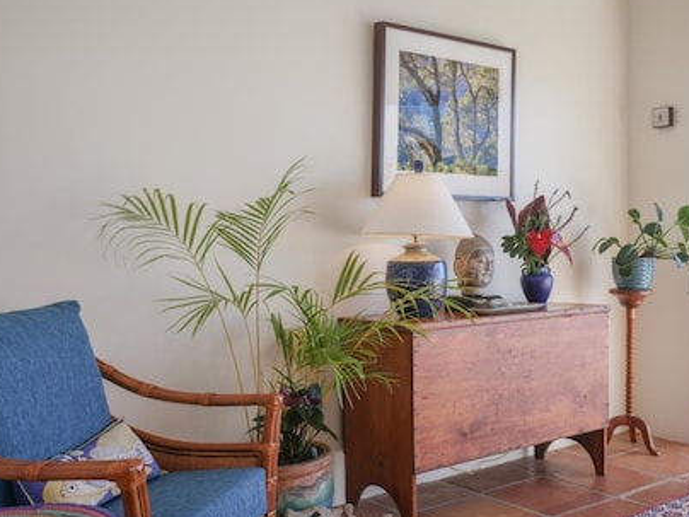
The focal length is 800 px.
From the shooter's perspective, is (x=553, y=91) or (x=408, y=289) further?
(x=553, y=91)

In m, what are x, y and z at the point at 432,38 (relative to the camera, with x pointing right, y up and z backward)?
(0.39, 0.97, -3.48)

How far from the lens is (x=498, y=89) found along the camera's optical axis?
374 centimetres

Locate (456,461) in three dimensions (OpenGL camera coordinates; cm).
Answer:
(42, -77, -302)

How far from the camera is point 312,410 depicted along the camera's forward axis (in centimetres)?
277

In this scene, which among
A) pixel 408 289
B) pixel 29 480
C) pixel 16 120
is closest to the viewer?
pixel 29 480

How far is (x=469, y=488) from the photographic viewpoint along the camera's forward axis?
3.46 metres

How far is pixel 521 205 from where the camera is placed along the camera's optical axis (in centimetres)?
391

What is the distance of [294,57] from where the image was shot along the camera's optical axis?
3.13 metres

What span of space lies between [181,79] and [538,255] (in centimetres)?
167

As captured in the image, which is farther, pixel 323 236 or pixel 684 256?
pixel 684 256

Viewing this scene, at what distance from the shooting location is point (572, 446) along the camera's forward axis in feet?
13.5

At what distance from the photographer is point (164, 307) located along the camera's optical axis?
113 inches

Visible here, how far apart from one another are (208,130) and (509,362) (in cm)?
147

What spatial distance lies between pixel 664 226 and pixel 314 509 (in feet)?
8.54

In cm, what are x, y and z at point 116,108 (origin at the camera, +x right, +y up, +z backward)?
(-76, 51, -274)

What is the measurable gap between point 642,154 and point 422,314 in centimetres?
203

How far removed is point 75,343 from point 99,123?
81 centimetres

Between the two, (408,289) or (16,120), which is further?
(408,289)

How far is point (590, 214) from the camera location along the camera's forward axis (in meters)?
4.21

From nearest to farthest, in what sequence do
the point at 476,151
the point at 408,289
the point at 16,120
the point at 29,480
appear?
the point at 29,480 → the point at 16,120 → the point at 408,289 → the point at 476,151

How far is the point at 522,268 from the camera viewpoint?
3.56m

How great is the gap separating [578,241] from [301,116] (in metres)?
1.80
